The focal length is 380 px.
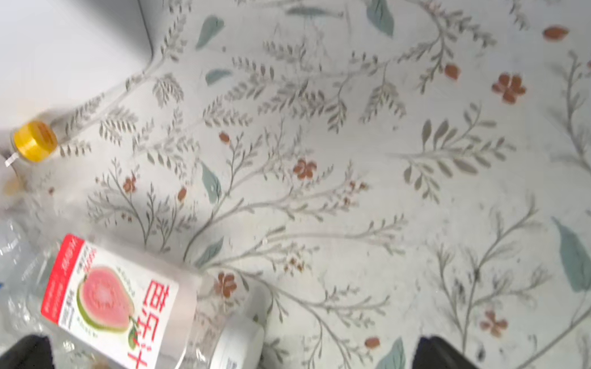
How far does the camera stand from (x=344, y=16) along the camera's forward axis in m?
0.272

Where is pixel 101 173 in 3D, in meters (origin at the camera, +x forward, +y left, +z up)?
(0.293, 0.161, 0.008)

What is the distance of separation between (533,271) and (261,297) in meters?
0.150

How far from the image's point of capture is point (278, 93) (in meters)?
0.273

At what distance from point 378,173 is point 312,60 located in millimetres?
88

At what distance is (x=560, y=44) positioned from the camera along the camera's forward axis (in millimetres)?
243

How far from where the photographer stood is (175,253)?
0.888 feet

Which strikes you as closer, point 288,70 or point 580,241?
point 580,241

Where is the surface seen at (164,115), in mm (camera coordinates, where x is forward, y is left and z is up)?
(289, 106, 52)

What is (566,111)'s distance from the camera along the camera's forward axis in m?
0.237

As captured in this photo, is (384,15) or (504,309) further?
(384,15)

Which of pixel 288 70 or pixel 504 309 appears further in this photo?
pixel 288 70

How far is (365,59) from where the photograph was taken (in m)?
0.264

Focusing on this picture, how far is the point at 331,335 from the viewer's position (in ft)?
0.800

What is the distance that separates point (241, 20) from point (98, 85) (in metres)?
0.129

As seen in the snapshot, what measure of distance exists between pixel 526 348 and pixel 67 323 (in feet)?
0.844

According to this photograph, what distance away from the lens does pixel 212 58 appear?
0.945ft
